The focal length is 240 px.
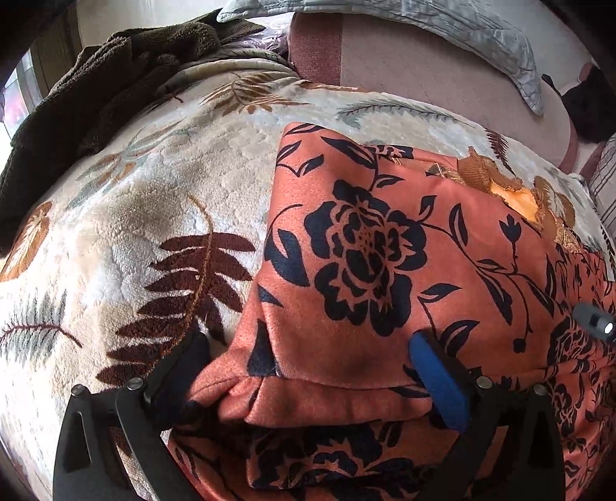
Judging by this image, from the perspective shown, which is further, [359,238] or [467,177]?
[467,177]

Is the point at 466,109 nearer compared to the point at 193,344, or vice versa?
the point at 193,344

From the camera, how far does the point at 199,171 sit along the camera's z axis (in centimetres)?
16.3

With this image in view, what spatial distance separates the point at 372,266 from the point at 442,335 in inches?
1.87

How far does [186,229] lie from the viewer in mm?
136

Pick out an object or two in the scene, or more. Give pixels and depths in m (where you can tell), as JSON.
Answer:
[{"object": "pink sheet", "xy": [443, 89], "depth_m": 0.294}, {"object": "grey quilted cover", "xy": [481, 39]}, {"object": "plush leaf-print blanket", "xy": [135, 231], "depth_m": 0.118}, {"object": "orange garment", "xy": [385, 239], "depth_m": 0.111}, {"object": "dark brown fleece garment", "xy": [96, 89]}]

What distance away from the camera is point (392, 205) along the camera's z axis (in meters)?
0.123

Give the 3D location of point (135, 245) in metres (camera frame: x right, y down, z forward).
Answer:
(-0.104, -0.012, 0.115)

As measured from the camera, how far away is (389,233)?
11.3cm

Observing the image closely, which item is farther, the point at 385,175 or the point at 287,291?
the point at 385,175

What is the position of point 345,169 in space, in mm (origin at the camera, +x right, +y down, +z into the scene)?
(22, -55, 127)

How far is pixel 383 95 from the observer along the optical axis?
0.952ft

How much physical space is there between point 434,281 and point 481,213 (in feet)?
0.239

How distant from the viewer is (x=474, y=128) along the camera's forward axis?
0.874 ft

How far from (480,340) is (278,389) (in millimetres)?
97

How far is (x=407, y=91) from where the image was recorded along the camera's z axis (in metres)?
0.321

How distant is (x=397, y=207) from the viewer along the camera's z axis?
122 mm

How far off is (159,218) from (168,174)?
0.146ft
